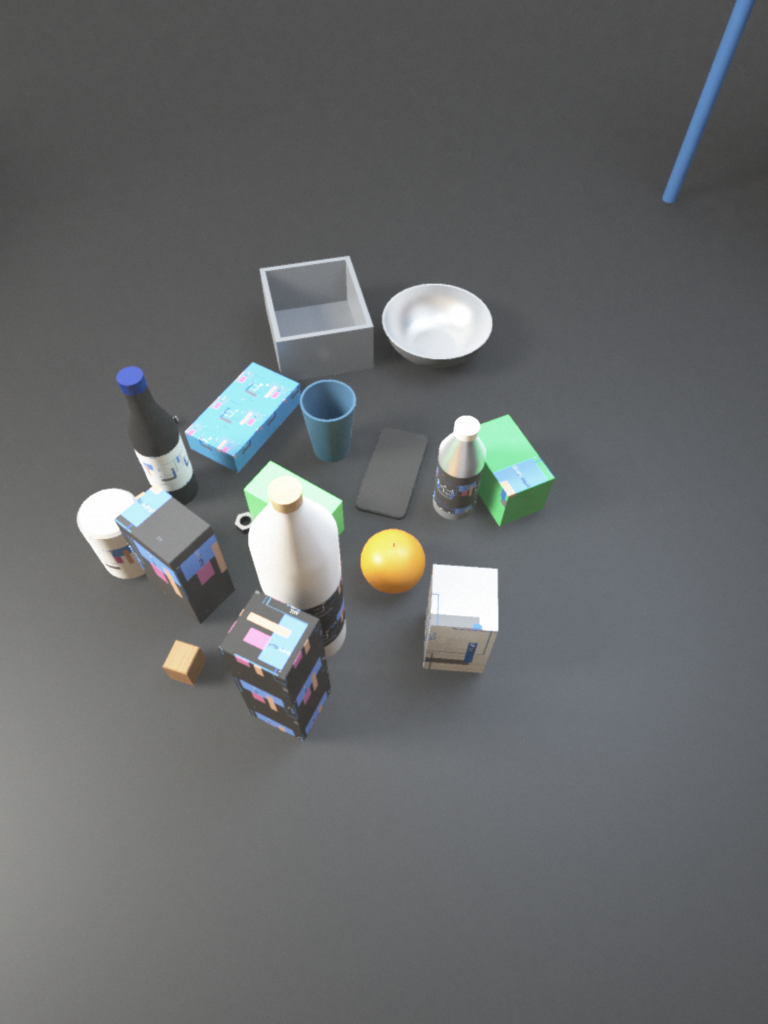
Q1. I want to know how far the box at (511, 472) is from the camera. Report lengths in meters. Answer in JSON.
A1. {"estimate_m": 0.919}

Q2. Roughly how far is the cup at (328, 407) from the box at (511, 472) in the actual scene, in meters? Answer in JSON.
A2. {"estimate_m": 0.284}

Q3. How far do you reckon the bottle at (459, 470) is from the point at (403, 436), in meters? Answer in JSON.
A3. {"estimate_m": 0.191}

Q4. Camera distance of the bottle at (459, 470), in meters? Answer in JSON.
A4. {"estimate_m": 0.870}

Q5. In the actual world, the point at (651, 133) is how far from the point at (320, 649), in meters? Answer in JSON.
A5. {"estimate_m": 1.453}

